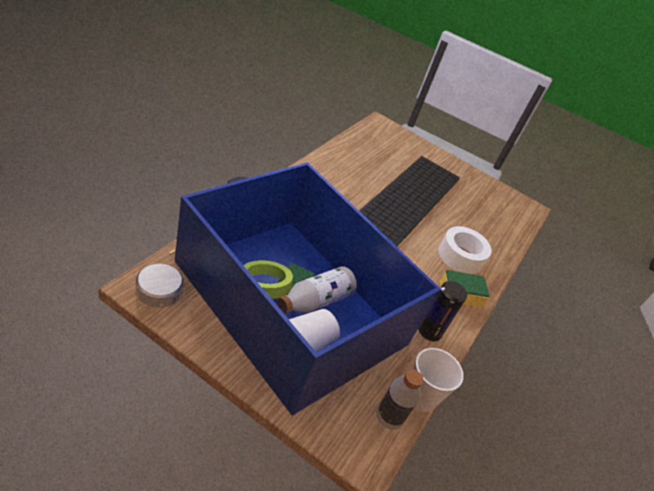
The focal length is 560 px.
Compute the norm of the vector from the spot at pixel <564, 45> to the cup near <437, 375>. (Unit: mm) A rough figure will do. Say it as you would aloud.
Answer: three thousand four hundred seventy-five millimetres
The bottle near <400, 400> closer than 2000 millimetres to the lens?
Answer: yes
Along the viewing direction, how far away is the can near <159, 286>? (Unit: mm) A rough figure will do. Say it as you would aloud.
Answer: one thousand thirty-five millimetres
